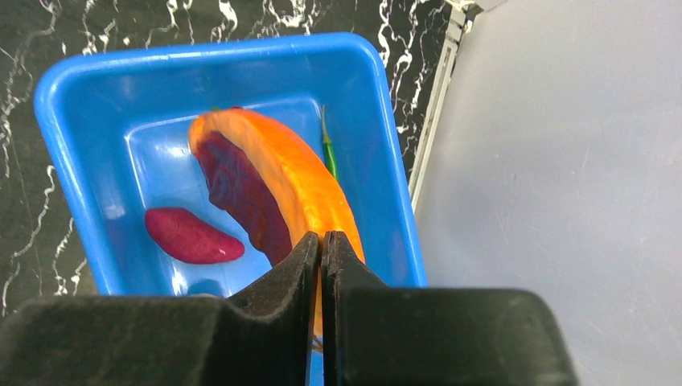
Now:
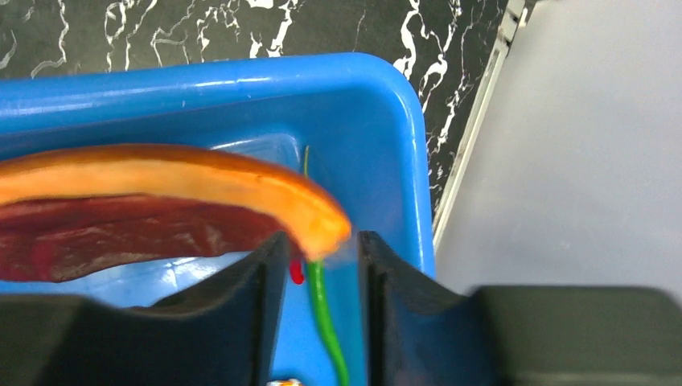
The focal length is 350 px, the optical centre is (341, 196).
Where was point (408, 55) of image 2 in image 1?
[384, 51]
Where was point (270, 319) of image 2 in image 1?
on the gripper
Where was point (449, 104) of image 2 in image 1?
[416, 81]
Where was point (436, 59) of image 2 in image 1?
[403, 53]
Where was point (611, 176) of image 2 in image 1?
[518, 108]
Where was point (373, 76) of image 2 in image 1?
[354, 43]
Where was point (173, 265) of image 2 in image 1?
hidden
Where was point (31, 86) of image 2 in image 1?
[212, 45]
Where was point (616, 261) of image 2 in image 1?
[522, 155]
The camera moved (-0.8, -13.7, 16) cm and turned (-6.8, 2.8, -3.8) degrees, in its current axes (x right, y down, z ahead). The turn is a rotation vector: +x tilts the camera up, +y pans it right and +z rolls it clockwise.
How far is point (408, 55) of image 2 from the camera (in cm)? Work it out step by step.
Match in image 1: (384, 51)
Lens distortion: small
Corrected for the turn = (384, 51) rotated by (6.8, -2.8, 3.8) degrees = (380, 3)
Parallax in y = 3 − 55 = -52 px
Pixels from centre = 3 − 196 = -193 px
Depth = (focal length × move down − pixels from centre × move ahead) ÷ parallax = (350 × (-13.7) − (-193) × 16) ÷ (-52) = (-4795 − (-3088)) ÷ (-52) = -1707 ÷ (-52) = 32.8 cm
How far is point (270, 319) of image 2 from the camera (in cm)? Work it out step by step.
Match in image 1: it moves with the camera, so can't triangulate
Depth ≈ 11.1 cm
